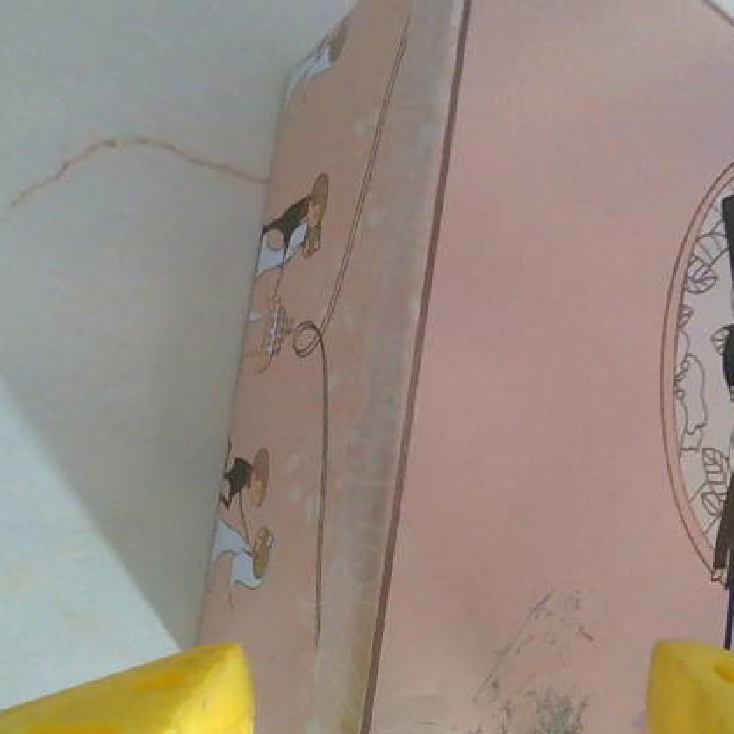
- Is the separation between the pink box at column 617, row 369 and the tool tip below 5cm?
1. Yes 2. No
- 2
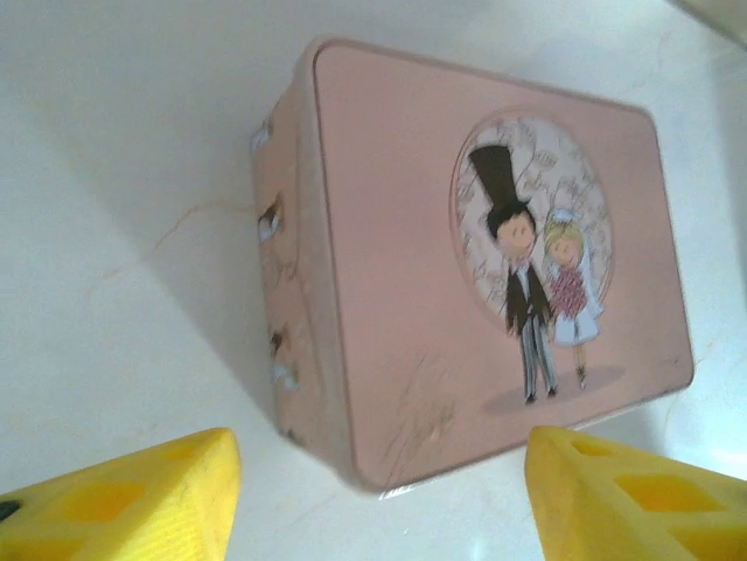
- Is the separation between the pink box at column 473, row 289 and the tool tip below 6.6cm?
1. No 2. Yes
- 1
